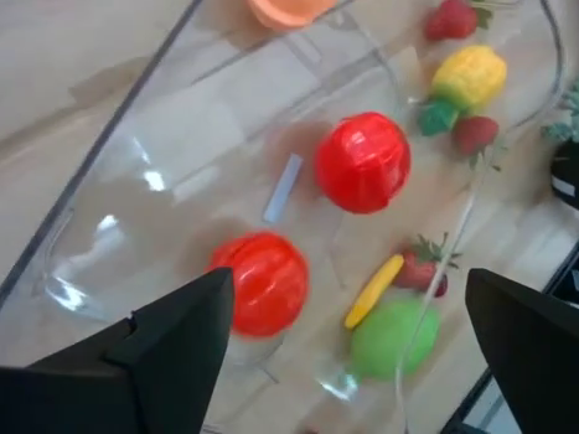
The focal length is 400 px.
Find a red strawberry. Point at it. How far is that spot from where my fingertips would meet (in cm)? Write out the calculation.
Where the fingertips would meet: pixel (353, 284), depth ≈ 11.0 cm
Red strawberry: pixel (451, 24), depth ≈ 29.0 cm
Ahead = object depth - fingertip depth = 29.0 - 11.0 = 18.0 cm
Right of the fingertips ≈ 8.9 cm
Down from the fingertips ≈ -15.7 cm
Distance = √(ahead² + right² + down²) = √(18.0² + 8.9² + (-15.7)²) = 25.5 cm
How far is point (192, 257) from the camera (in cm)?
22.0
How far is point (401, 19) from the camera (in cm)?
28.6
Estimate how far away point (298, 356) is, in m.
0.27
